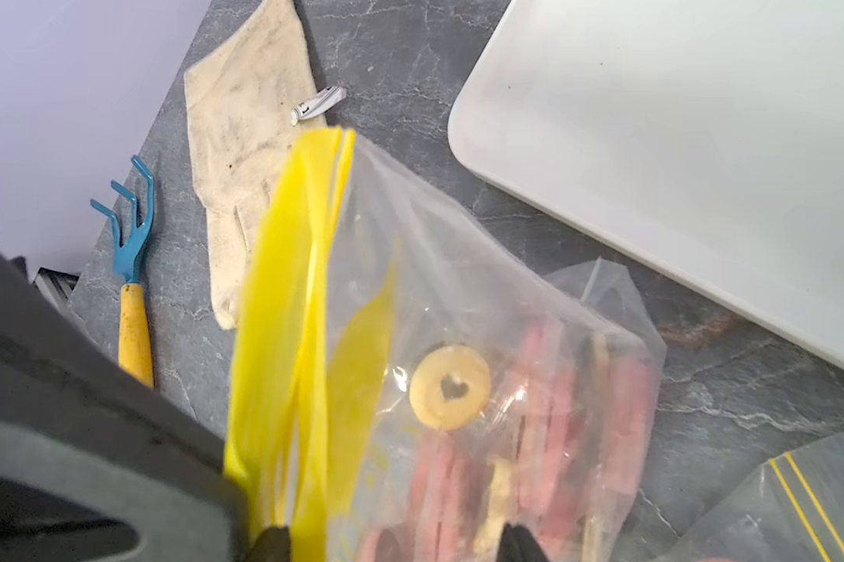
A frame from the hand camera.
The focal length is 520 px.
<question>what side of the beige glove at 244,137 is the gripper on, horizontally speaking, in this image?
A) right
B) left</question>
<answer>A</answer>
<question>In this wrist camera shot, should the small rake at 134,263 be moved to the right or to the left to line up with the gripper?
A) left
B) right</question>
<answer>B</answer>
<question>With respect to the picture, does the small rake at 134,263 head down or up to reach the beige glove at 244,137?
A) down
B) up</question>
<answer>B</answer>
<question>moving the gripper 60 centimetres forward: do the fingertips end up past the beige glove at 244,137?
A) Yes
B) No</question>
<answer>A</answer>
